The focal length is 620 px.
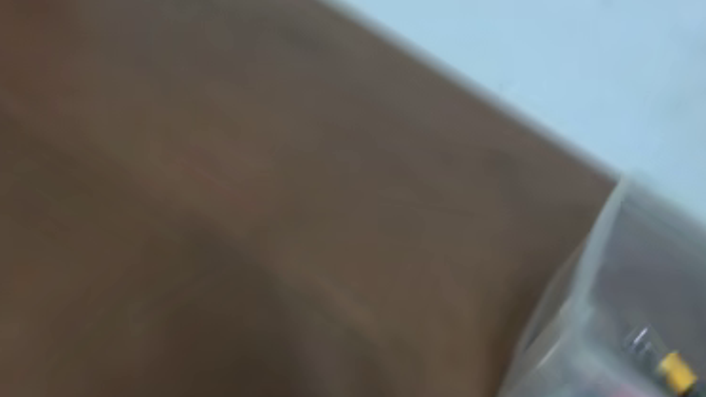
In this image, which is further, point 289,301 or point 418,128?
point 418,128

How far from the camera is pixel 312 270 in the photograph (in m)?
0.365

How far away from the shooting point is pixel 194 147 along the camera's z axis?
0.403 meters

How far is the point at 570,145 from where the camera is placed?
606mm

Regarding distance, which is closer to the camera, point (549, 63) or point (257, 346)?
point (257, 346)

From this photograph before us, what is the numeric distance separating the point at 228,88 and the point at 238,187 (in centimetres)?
10.3

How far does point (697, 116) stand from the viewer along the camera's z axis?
0.545 metres

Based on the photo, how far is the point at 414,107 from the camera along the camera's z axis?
54.6 centimetres

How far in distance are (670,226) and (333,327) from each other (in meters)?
0.397

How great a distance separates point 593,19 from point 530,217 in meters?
0.191

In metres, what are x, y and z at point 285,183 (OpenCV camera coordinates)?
(-0.044, -0.009, 0.412)

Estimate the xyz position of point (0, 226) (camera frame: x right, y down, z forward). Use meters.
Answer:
(-0.173, 0.014, 0.310)

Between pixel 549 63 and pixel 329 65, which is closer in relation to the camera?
pixel 329 65

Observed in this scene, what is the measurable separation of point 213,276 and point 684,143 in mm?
454

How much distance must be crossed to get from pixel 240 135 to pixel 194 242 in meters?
0.105

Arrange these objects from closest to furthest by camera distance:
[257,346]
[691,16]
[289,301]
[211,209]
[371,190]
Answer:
1. [257,346]
2. [289,301]
3. [211,209]
4. [371,190]
5. [691,16]

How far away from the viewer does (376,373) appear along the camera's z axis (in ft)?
1.083

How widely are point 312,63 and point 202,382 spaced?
31.6cm

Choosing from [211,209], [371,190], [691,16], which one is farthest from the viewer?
[691,16]

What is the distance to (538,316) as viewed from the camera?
385 mm

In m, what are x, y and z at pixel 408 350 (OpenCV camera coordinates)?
(0.032, 0.088, 0.350)

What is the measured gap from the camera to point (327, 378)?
0.316 metres

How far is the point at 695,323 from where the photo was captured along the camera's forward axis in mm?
480
